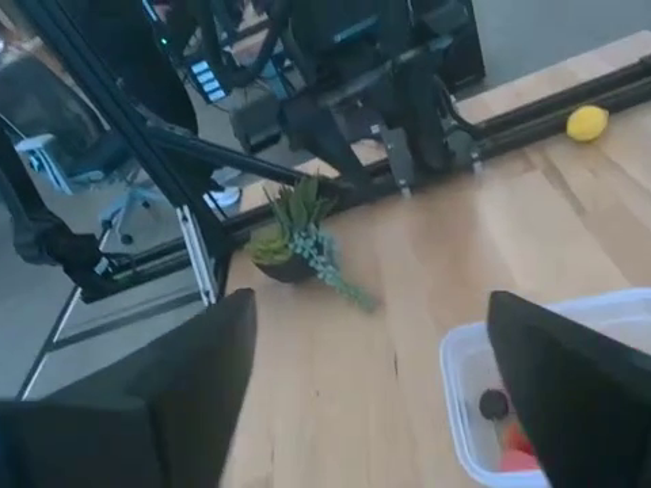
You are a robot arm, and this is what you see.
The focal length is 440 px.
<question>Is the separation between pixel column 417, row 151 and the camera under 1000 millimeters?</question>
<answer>yes</answer>
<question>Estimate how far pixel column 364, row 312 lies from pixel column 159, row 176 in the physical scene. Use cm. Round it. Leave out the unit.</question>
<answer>33</answer>
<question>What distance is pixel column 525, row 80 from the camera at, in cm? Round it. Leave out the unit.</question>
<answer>76</answer>
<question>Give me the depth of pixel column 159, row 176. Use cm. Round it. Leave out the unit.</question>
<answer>60</answer>
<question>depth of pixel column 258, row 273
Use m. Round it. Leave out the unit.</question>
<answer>0.66</answer>
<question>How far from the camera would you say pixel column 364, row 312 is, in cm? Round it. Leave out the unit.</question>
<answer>52</answer>
